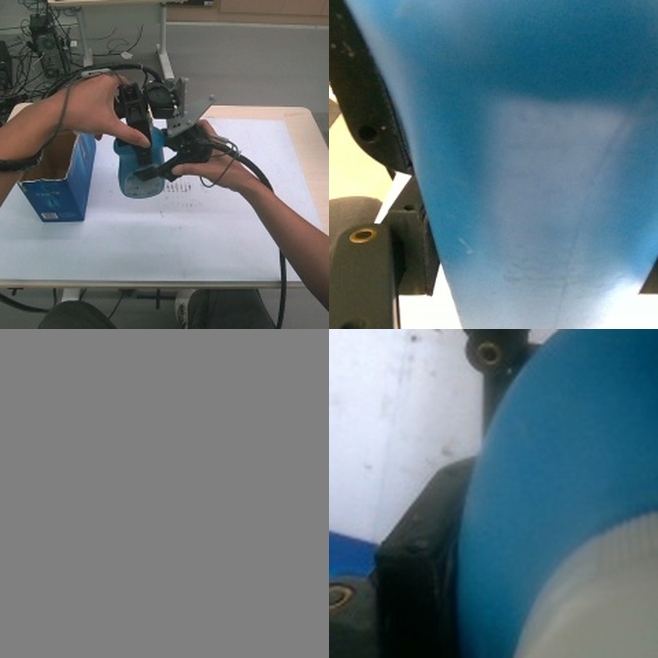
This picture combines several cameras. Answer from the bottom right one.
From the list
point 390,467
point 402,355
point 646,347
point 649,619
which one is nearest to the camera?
point 649,619

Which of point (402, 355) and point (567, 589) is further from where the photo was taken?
point (402, 355)

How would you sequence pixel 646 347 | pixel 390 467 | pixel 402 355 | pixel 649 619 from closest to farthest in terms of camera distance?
pixel 649 619
pixel 646 347
pixel 402 355
pixel 390 467

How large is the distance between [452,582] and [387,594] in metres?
0.010

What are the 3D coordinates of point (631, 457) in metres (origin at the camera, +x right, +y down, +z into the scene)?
(0.018, -0.005, 0.069)

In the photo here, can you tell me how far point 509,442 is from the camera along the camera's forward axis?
0.268 ft

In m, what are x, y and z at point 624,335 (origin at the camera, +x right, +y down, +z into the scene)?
(0.019, -0.023, 0.074)

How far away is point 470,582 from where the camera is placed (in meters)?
0.087

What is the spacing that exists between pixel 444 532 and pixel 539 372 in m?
0.032

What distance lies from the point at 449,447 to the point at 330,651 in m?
0.300

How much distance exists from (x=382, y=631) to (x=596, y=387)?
46 millimetres

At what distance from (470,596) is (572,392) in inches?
1.40

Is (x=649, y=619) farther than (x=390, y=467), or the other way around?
(x=390, y=467)

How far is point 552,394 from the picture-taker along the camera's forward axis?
0.255 ft

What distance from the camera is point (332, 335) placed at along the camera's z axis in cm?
37.1

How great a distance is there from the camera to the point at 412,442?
378 mm

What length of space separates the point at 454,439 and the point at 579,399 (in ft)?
0.975

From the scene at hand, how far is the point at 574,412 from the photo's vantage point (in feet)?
0.246

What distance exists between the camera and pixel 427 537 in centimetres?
9.2

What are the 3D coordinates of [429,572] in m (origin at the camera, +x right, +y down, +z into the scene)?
(-0.009, 0.012, 0.089)

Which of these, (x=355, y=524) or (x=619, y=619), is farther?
(x=355, y=524)

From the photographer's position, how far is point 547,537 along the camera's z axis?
0.245 ft

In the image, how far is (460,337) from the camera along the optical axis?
0.348 metres
